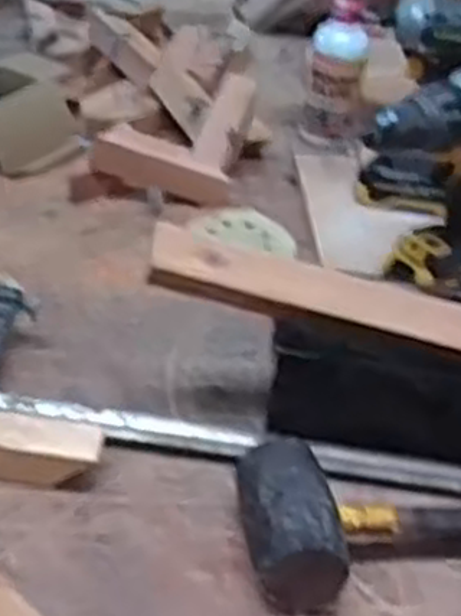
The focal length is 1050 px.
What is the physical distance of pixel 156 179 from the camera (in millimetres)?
1174

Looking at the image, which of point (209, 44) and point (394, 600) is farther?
point (209, 44)

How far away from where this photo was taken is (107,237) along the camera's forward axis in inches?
44.34

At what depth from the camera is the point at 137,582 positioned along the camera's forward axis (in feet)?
2.50

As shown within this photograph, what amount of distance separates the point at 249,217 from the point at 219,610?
529 millimetres

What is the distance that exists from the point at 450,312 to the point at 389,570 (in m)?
0.24

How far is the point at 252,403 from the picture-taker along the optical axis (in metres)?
0.92

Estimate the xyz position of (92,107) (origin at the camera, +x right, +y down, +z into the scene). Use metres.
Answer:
(-0.174, -0.254, 1.312)

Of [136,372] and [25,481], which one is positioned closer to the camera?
[25,481]

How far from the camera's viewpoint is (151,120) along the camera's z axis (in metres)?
1.32

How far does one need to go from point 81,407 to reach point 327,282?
23.1 centimetres

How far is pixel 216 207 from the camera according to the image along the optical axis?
3.870ft

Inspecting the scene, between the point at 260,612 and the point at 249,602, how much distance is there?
0.036ft

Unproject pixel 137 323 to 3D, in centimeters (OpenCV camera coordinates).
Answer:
(-9.1, 1.5, 102.1)

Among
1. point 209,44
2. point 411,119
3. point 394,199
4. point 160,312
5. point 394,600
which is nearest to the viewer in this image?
point 394,600

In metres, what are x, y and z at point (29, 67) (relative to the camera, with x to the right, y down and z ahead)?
(-0.252, -0.302, 1.298)

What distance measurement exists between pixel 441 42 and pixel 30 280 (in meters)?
0.49

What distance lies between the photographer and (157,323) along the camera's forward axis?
40.70 inches

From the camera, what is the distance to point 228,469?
0.84 m

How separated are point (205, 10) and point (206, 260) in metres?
0.99

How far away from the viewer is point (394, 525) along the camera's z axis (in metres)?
0.79

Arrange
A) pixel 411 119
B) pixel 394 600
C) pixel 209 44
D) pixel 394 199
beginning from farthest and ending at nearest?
pixel 209 44 → pixel 394 199 → pixel 411 119 → pixel 394 600

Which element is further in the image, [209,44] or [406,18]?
[209,44]
